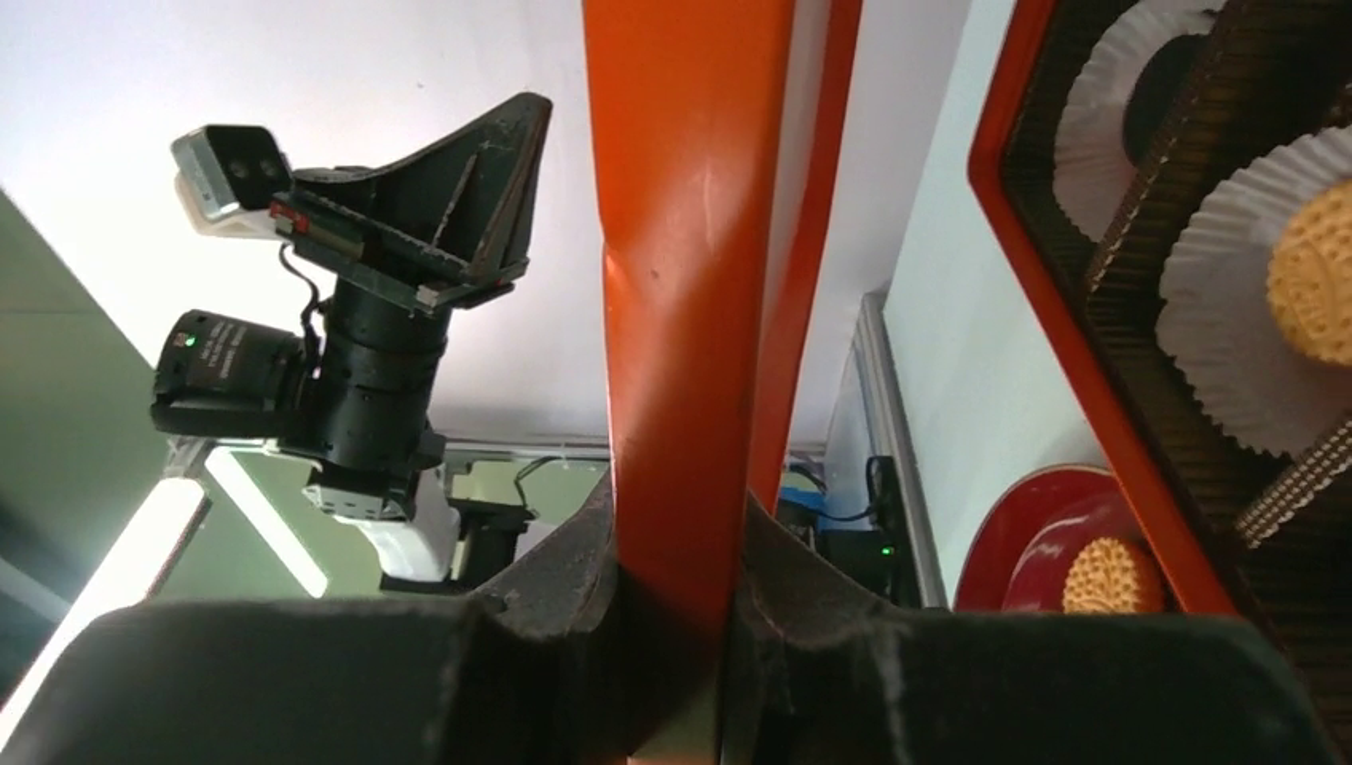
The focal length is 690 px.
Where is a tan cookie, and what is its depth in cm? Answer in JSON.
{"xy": [1311, 255], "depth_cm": 18.5}
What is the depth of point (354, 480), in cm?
37.5
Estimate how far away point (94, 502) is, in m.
1.554
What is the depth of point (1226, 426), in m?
0.197
